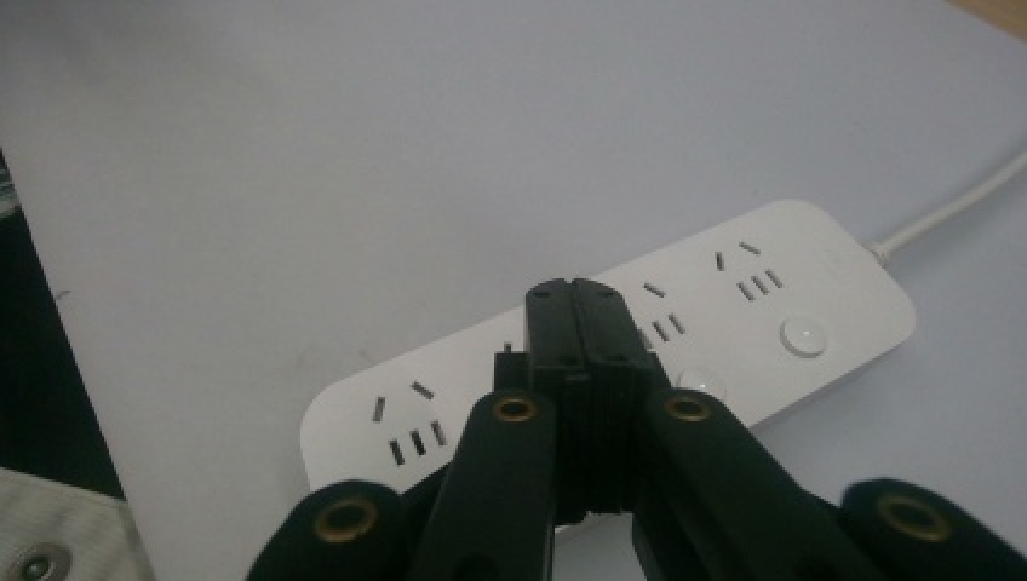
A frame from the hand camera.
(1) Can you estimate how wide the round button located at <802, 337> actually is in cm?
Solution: 1.5
